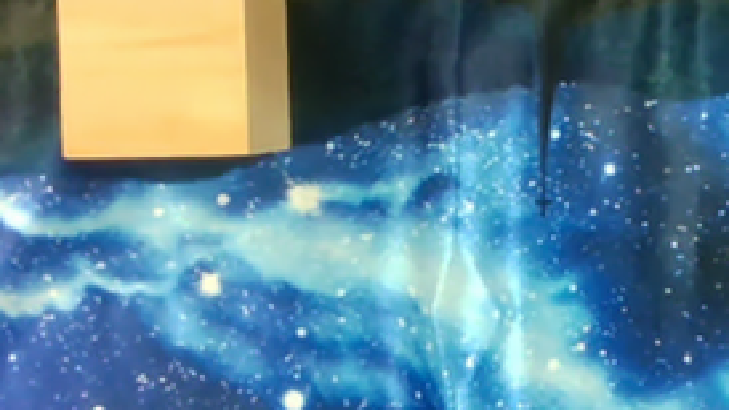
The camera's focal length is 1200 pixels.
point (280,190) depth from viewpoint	0.455 m
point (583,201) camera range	0.436 m
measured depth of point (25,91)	0.467 m
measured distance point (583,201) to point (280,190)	0.113 m
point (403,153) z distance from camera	0.446 m
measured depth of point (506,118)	0.438 m
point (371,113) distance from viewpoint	0.447 m
